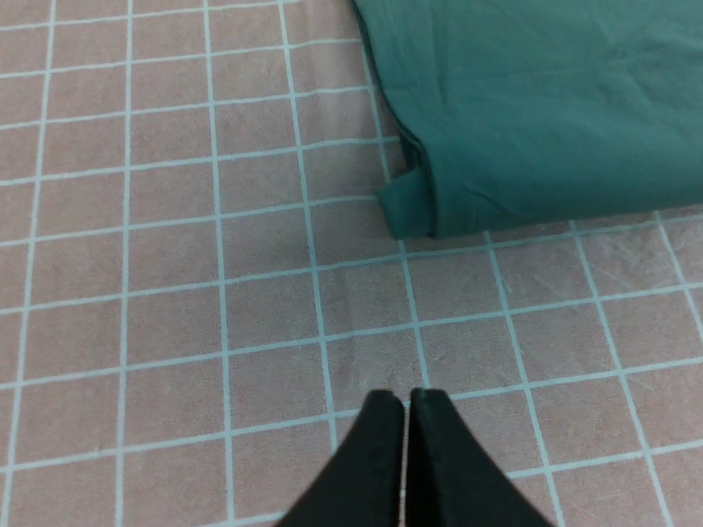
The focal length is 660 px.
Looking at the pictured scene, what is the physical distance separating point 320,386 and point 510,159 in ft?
0.50

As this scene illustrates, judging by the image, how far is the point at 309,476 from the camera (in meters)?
0.30

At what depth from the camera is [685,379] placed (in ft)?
1.06

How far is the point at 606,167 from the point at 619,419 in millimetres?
128

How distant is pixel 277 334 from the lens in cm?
33.9

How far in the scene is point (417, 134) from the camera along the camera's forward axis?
364 millimetres

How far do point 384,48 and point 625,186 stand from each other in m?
0.17

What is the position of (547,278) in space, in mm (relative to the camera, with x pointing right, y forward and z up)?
(106, 352, -8)

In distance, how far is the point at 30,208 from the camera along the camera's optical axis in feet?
1.25

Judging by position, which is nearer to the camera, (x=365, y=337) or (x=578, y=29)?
(x=365, y=337)

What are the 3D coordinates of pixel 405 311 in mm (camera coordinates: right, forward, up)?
(28, 344, -25)

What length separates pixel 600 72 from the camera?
15.45 inches

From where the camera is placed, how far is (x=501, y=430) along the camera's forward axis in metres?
0.31

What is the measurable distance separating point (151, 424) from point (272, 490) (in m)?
0.07

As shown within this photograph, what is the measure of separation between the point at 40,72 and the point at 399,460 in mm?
421

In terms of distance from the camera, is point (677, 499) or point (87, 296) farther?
point (87, 296)

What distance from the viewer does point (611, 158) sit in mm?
340

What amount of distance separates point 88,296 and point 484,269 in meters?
0.21

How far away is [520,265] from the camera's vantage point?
0.36m

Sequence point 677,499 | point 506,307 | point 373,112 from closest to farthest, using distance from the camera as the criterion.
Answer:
point 677,499 < point 506,307 < point 373,112

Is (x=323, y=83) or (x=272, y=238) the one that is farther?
(x=323, y=83)

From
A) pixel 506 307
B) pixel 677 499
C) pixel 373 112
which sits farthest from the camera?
pixel 373 112

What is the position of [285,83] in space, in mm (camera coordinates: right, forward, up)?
(-42, 424, 114)
